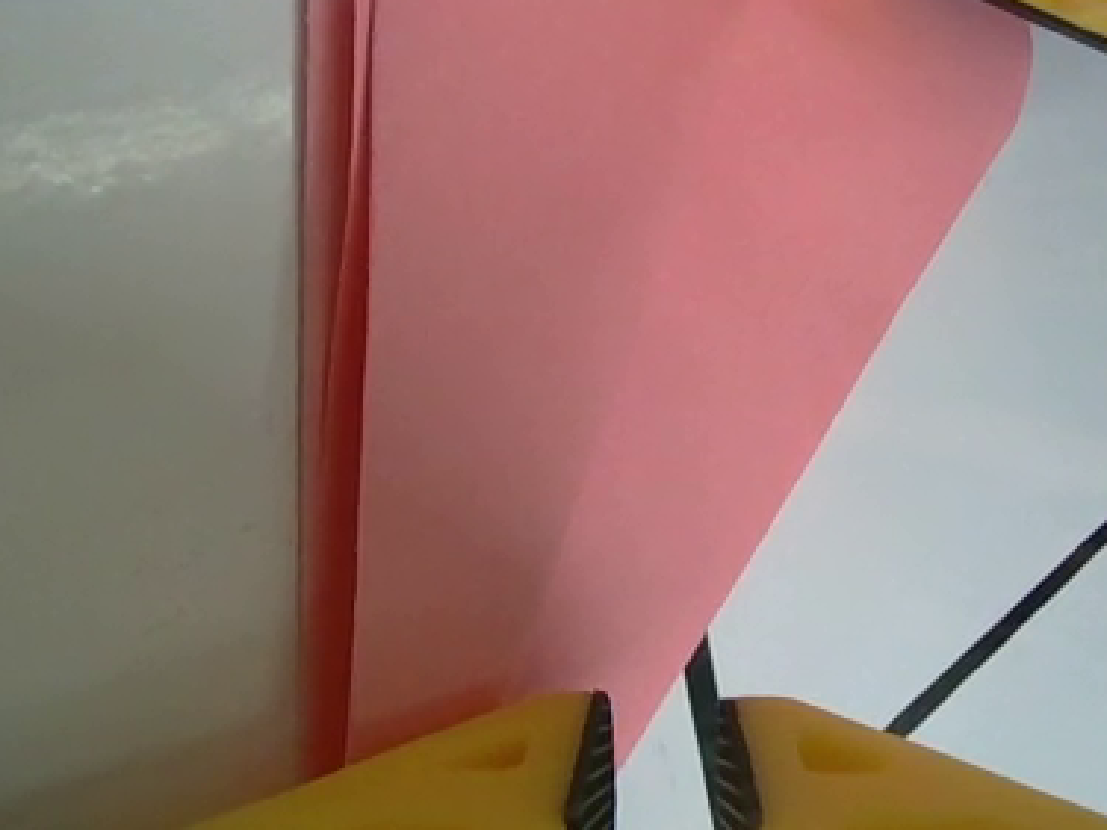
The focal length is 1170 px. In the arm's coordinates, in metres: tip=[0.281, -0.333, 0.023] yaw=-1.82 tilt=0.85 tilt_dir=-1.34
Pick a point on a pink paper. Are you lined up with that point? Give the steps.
Pink paper: pixel (686, 131)
Going straight down, the gripper lands at: (557, 698)
Error right in the image: about 0.015 m
Error up in the image: about 0.050 m
Image right, in the arm's axes = (cos(yaw), sin(yaw)) = (cos(-1.82), sin(-1.82)) = (-0.247, -0.969)
Image up, in the arm's axes = (-sin(yaw), cos(yaw)) = (0.969, -0.247)
Move = error right * image right + error up * image up = 0.015 * (-0.247, -0.969) + 0.050 * (0.969, -0.247) = (0.045, -0.027) m
New position = tip + move = (0.281, -0.333) + (0.045, -0.027) = (0.326, -0.360) m
Length of the move = sqrt(0.045^2 + (-0.027)^2) = 0.052 m
Lined up (within 0.02 m)? 0.052 >= 0.02, so no
